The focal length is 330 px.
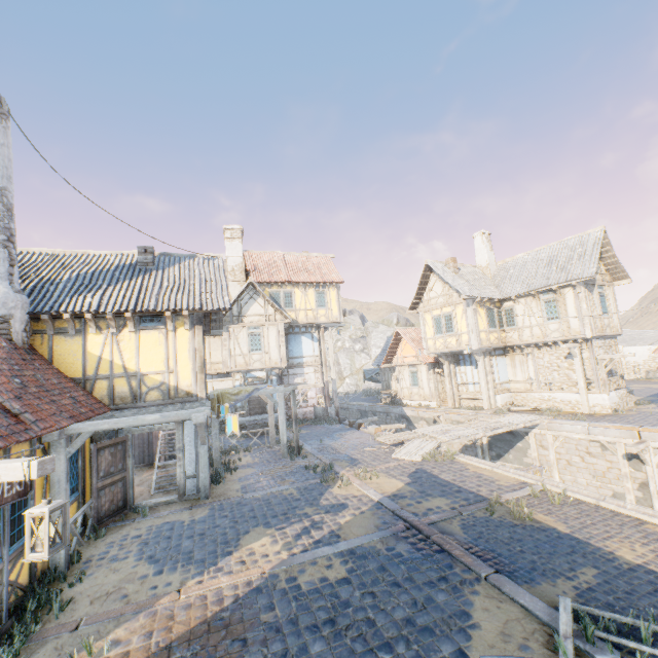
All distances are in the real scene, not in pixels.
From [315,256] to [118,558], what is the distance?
74.9ft

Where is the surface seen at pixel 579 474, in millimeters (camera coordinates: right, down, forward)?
(11444, 6650, 15039)

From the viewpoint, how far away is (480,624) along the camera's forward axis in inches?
176

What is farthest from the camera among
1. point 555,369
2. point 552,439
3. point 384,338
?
point 384,338

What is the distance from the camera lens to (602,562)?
18.2 feet

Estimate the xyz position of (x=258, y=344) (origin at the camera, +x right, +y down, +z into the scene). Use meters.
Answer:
(-4.70, 1.06, 21.97)

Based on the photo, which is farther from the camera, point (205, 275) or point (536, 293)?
point (536, 293)

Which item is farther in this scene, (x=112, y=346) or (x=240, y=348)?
(x=240, y=348)

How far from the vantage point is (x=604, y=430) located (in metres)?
14.1

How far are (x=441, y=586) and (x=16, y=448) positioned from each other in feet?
24.8

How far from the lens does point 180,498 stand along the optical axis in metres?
10.1

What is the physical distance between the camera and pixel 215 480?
36.3ft

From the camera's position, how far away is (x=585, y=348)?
17828mm

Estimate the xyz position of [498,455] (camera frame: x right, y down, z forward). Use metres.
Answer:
(9.47, 7.11, 18.42)

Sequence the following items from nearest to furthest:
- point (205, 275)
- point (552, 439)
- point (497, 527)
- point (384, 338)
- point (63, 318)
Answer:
point (497, 527), point (63, 318), point (205, 275), point (552, 439), point (384, 338)

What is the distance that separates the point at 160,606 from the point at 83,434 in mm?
3770

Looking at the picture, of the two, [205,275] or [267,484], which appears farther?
[205,275]

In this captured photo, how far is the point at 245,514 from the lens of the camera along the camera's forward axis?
8.70m

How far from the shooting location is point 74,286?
10.5 metres

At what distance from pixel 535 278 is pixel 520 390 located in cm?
704

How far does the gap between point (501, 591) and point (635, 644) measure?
1577 millimetres

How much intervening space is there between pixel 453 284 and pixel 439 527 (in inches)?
606

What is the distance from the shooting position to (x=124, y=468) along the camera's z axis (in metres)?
9.57
